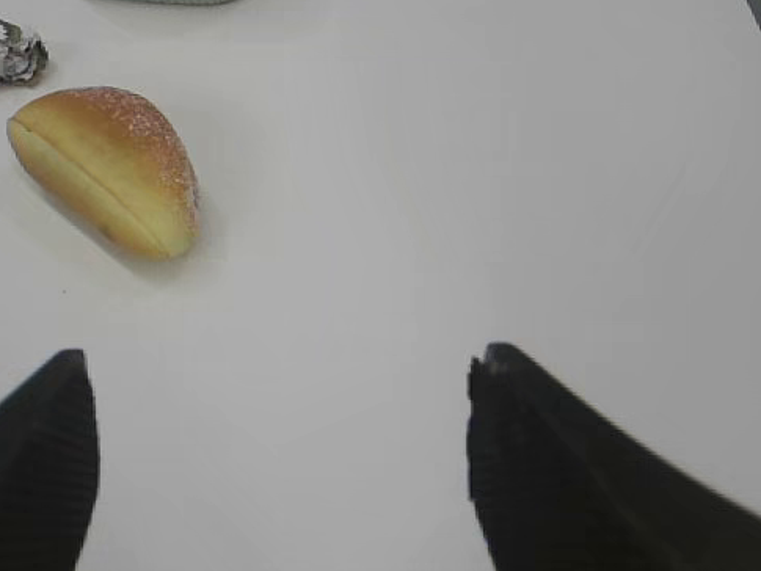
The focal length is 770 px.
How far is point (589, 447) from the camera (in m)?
0.086
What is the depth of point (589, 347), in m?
0.371
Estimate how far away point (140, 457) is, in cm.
33.6
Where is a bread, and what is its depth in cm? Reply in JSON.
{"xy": [107, 168], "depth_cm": 36.1}
